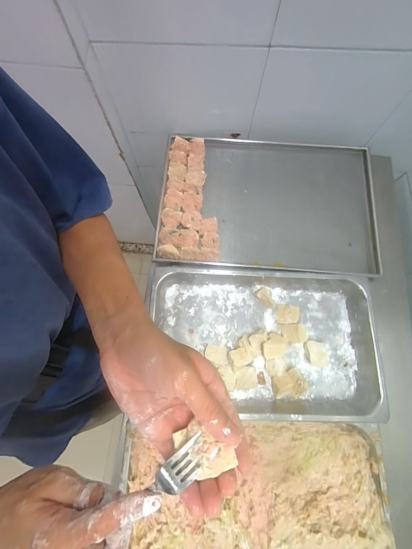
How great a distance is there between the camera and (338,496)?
44.9cm

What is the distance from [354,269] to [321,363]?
0.27m

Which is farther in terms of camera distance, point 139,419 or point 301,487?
point 301,487

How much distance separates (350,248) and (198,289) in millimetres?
445

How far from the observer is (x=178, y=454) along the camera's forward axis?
18.7cm

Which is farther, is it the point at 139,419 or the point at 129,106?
the point at 129,106

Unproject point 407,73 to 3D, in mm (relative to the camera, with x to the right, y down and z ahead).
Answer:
(518, -517, 606)

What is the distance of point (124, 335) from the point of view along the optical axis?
210 mm

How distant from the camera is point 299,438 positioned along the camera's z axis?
1.581 ft

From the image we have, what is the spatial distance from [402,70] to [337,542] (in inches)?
41.20

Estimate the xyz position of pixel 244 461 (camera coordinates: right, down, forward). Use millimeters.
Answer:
(81, 389, 490)

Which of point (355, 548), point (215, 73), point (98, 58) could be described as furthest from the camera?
point (215, 73)

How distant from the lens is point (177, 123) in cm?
80.2

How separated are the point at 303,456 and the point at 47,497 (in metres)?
0.44

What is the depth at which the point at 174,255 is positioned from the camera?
0.61 metres

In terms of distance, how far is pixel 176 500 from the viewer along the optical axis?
0.47m

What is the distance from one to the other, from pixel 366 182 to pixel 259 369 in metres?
0.63

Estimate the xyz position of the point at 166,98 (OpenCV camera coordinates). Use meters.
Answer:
(-0.119, -0.534, 0.718)

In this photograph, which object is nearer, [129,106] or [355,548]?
[355,548]

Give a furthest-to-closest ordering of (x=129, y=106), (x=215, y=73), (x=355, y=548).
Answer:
(x=129, y=106), (x=215, y=73), (x=355, y=548)

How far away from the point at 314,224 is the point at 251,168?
0.26 meters

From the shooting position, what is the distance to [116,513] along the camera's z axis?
18.7cm

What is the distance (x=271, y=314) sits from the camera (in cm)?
60.5
